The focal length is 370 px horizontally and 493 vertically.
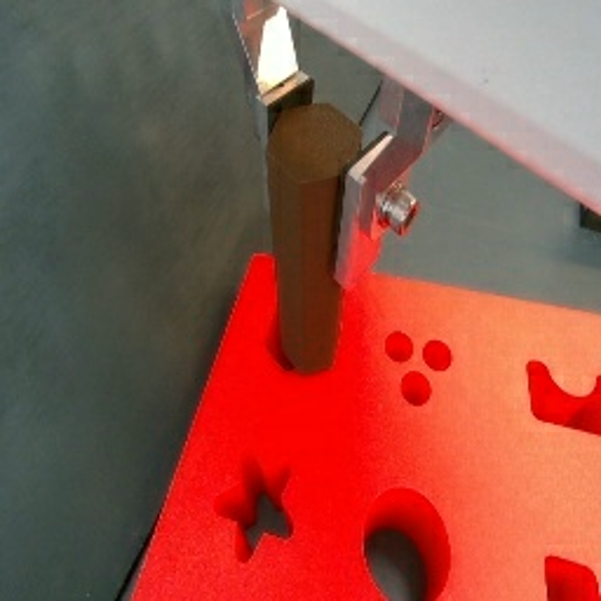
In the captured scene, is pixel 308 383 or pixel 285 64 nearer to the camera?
pixel 285 64

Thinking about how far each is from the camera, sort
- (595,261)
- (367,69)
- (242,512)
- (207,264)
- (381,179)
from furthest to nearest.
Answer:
(367,69)
(595,261)
(207,264)
(242,512)
(381,179)

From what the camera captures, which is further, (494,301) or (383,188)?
(494,301)

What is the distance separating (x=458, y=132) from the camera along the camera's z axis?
373mm

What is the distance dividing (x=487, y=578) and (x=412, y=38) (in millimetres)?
151

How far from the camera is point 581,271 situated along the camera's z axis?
0.906ft

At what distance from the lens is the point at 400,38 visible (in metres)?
0.073

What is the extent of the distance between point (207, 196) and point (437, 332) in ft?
0.547

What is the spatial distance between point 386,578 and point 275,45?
188mm

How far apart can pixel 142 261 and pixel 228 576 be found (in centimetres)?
14.4

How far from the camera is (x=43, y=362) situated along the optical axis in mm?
187

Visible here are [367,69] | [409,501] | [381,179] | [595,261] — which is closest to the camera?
[381,179]

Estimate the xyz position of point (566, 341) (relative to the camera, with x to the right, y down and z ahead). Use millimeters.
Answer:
(144, 15, 192)

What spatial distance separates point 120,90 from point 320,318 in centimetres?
17.7

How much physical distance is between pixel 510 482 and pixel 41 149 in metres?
0.268

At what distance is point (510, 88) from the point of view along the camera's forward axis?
0.203 feet

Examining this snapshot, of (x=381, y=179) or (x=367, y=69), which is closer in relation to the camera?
(x=381, y=179)

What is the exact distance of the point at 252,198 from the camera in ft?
0.934

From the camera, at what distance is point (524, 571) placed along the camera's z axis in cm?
14.5

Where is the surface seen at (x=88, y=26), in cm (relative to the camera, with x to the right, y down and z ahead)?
(-12.7, -12.8, 22.5)

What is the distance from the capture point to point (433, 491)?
0.532ft

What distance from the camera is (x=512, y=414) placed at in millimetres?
176

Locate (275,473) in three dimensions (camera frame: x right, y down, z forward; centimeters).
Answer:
(-0.8, 6.1, 17.5)
